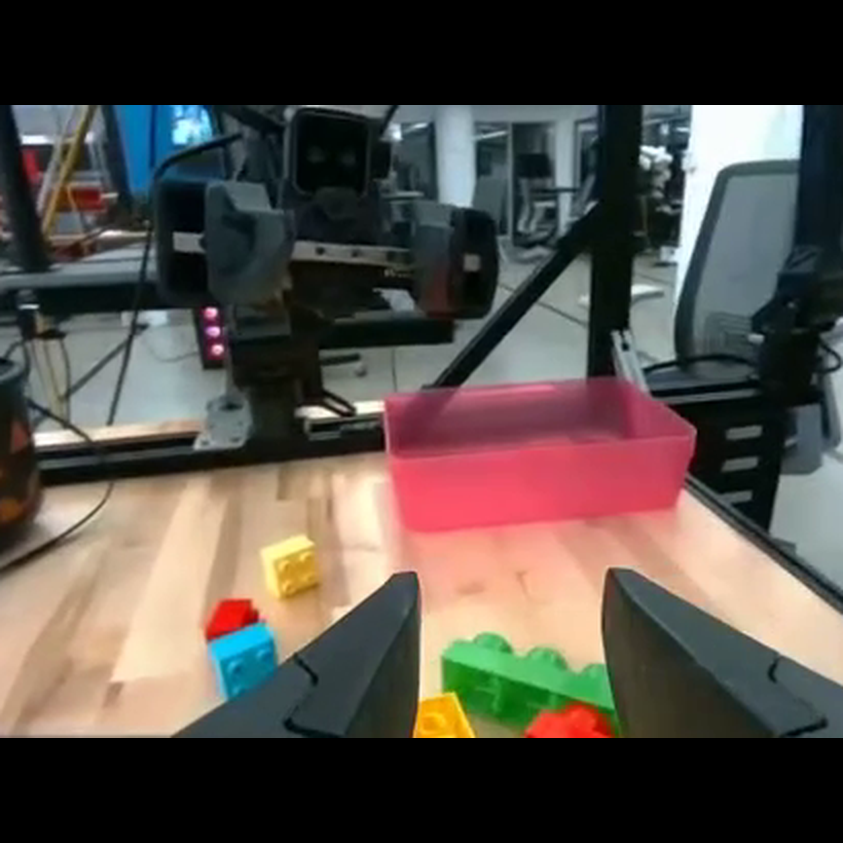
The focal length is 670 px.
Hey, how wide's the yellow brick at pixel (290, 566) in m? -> 0.037
